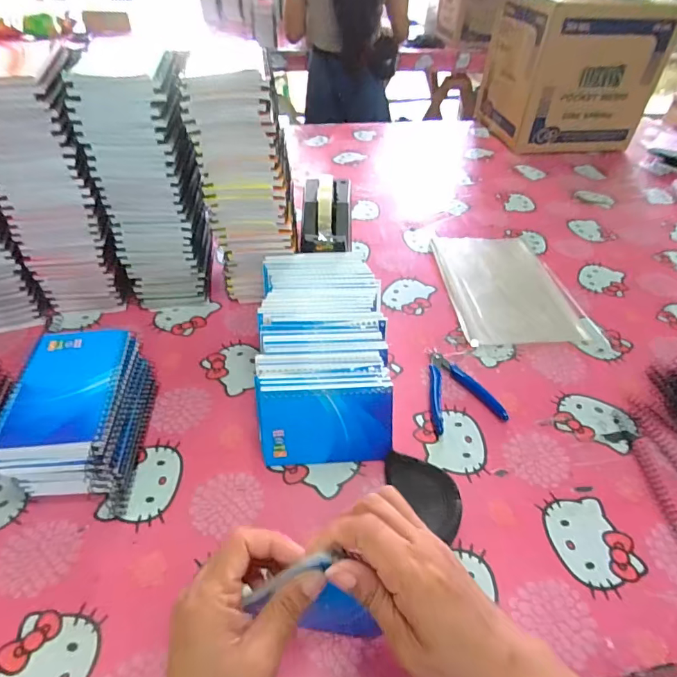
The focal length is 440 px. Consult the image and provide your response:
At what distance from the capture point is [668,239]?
78.7cm

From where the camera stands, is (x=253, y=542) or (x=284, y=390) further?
(x=284, y=390)

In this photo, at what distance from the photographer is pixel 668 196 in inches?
35.79

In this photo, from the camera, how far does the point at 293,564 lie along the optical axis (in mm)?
255

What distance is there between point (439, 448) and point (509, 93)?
96.2 cm

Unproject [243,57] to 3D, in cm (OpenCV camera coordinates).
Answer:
(-41.4, -122.8, 191.1)

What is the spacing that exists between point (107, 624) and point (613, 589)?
42.0 cm

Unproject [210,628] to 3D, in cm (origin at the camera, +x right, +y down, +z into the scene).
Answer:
(-6.5, 14.7, 22.1)

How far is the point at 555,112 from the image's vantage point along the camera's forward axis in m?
1.008

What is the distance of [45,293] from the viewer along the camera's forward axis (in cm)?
56.9

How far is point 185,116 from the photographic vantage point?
462 millimetres

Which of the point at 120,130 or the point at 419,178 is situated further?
the point at 419,178

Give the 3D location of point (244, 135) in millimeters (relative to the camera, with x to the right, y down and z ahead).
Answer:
(-104, -224, 481)

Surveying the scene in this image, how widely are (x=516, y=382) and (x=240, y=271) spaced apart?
38.4 centimetres

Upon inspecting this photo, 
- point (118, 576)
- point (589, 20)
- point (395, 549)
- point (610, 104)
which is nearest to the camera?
point (395, 549)

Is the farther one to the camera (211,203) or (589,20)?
(589,20)

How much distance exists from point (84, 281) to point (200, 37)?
1.994 meters

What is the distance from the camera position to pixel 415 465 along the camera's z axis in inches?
17.23

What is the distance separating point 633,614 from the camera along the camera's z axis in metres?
0.360

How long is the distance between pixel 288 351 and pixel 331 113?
160.3 centimetres

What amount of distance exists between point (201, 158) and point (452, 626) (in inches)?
19.25

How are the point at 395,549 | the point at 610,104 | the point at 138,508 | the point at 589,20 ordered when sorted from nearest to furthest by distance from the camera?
the point at 395,549 < the point at 138,508 < the point at 589,20 < the point at 610,104

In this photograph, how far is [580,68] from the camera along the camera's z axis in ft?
3.124
